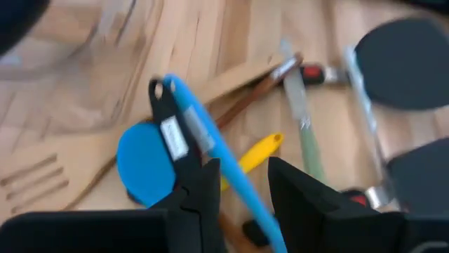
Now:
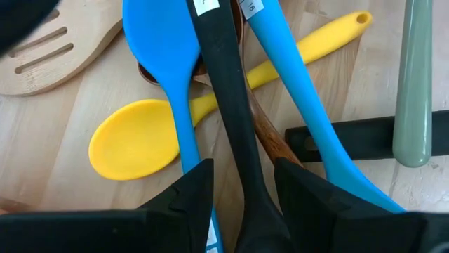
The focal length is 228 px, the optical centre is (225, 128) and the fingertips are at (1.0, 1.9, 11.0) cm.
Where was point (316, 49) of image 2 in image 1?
[253, 162]
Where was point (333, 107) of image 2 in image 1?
[269, 201]
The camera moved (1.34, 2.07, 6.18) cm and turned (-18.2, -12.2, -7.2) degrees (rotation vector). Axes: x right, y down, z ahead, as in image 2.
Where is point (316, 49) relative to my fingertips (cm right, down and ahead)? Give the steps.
Same point in image 1: (253, 162)
Lens distortion: small
Without the rotation = (253, 162) rotated by (18.2, 12.2, 7.2) degrees = (305, 95)
Parallax in y = 95 - 49 = 46 px
Pixels from centre = 95 - 128 = -33 px
Depth = (focal length × move down - pixels from centre × move ahead) / parallax = (228 × 2.07 - (-33) × 6.18) / 46 = (471.96 - (-203.94)) / 46 = 675.9 / 46 = 14.7 cm
Right of the camera = (x - centre x) × depth / focal length = (316 - 225) × 14.7 / 228 = 5.9 cm
Down from the camera = (y - centre y) × depth / focal length = (49 - 128) × 14.7 / 228 = -5.1 cm
Offset = (right, down, depth) - fingertips = (5.9, -5.1, 14.7) - (1.0, 1.9, 11.0) = (4.9, -7.0, 3.7) cm
Is that point where the fingertips would close? no
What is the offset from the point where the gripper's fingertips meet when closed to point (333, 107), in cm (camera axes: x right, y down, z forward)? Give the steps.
Same point in image 1: (269, 201)
Lens distortion: small
Without the rotation = (269, 201) rotated by (18.2, 12.2, 7.2) degrees = (313, 136)
Parallax in y = 136 - 107 = 29 px
Pixels from centre = 136 - 128 = 8 px
Depth = (focal length × move down - pixels from centre × move ahead) / parallax = (228 × 2.07 - 8 × 6.18) / 29 = (471.96 - 49.44) / 29 = 422.52 / 29 = 14.6 cm
Right of the camera = (x - centre x) × depth / focal length = (333 - 225) × 14.6 / 228 = 6.9 cm
Down from the camera = (y - centre y) × depth / focal length = (107 - 128) × 14.6 / 228 = -1.3 cm
Offset = (right, down, depth) - fingertips = (6.9, -1.3, 14.6) - (1.0, 1.9, 11.0) = (5.9, -3.2, 3.6) cm
Is that point where the fingertips would close? no
